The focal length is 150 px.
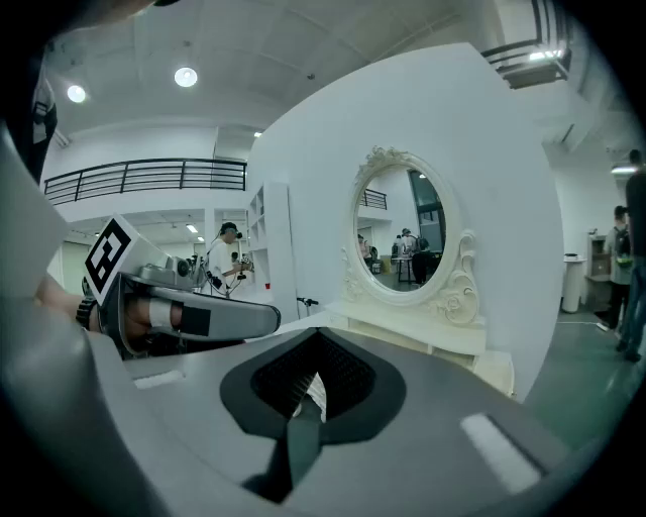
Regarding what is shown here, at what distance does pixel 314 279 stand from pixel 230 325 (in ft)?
3.690

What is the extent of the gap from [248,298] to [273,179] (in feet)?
4.889

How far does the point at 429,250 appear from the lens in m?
0.521

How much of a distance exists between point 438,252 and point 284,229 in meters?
1.271

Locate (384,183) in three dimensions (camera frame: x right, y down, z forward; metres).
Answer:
(0.303, -0.338, 0.653)

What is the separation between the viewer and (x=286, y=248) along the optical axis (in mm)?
1454

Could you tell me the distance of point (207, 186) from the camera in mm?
2979

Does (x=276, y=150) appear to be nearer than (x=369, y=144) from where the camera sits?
No

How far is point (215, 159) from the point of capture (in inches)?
123.19

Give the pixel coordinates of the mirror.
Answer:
(409,242)

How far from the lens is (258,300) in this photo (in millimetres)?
1388

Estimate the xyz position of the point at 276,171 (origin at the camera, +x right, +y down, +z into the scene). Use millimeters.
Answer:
(-554, -1052, 1746)

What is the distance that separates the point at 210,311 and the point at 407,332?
0.585 m

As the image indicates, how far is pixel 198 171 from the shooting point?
9.230 feet

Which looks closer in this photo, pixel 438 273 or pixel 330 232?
pixel 438 273

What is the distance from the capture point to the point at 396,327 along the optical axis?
20.08 inches

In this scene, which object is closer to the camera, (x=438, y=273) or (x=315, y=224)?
(x=438, y=273)

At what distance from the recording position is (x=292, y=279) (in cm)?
147.3
